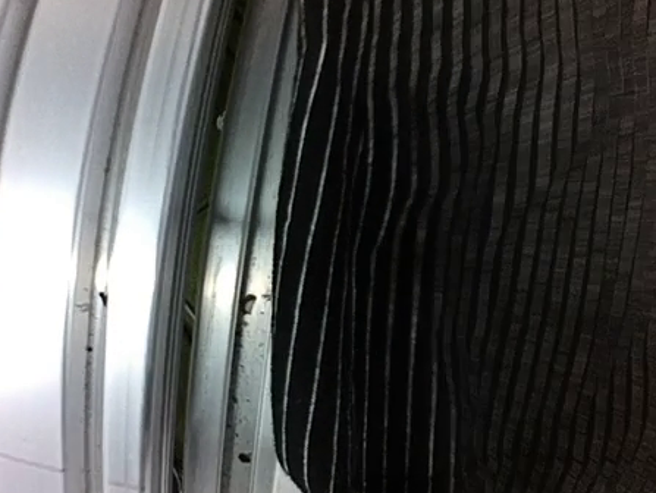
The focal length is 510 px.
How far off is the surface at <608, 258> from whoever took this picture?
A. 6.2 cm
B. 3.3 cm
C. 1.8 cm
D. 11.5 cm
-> D. 11.5 cm
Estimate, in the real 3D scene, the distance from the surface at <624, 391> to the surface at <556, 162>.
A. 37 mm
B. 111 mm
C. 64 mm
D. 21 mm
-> C. 64 mm
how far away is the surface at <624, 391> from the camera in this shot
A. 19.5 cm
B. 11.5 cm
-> B. 11.5 cm
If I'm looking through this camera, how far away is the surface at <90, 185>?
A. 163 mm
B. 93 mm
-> B. 93 mm
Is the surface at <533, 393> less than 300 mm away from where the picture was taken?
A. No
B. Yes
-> B. Yes
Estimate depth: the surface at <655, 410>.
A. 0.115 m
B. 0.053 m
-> A. 0.115 m
